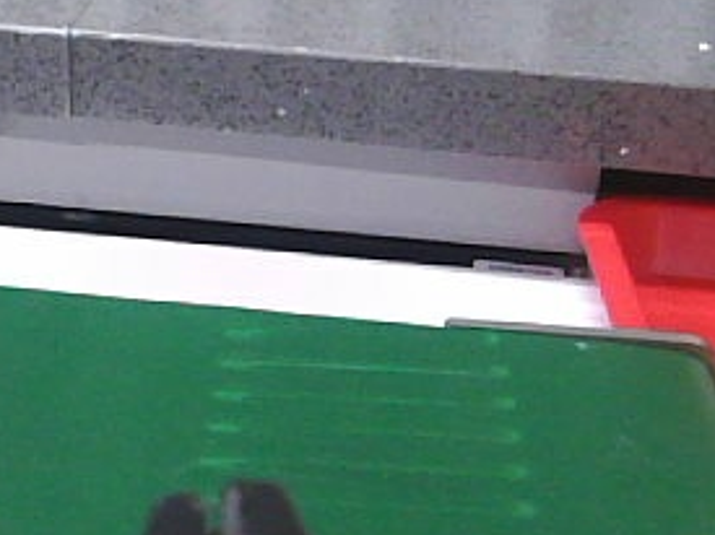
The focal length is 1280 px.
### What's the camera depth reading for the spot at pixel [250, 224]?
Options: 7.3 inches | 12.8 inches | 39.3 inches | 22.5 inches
22.5 inches

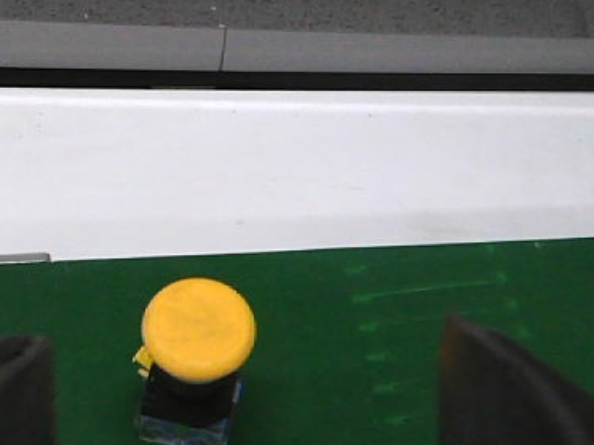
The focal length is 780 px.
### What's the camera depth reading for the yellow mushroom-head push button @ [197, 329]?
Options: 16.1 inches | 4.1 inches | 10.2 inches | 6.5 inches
10.2 inches

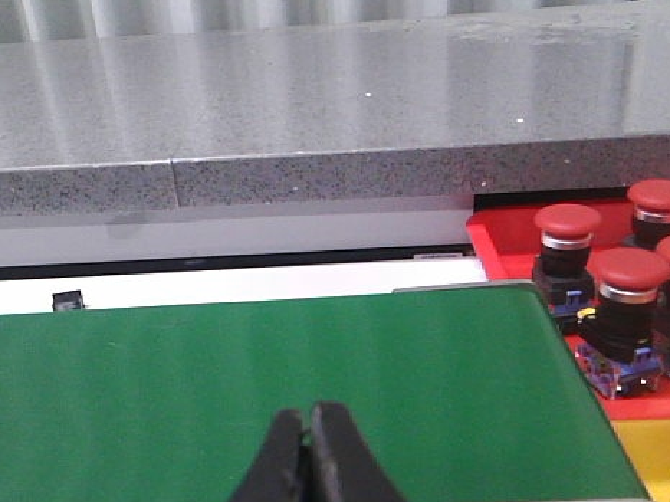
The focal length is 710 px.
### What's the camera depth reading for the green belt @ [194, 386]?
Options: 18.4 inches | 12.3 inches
12.3 inches

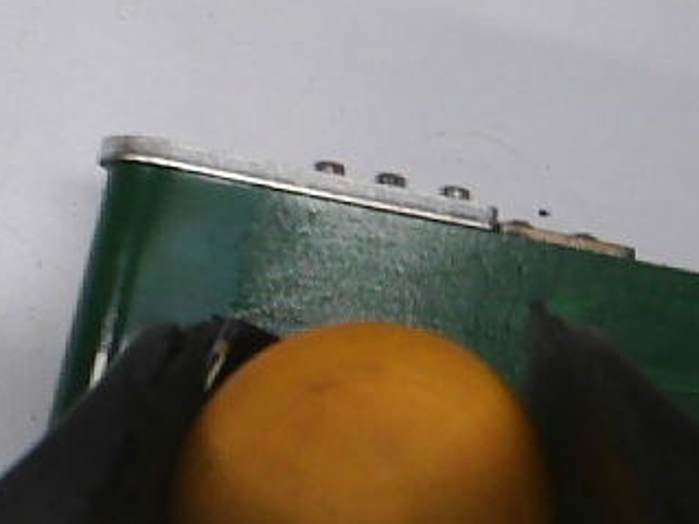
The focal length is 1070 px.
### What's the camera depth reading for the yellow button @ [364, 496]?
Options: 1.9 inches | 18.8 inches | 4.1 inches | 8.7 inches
4.1 inches

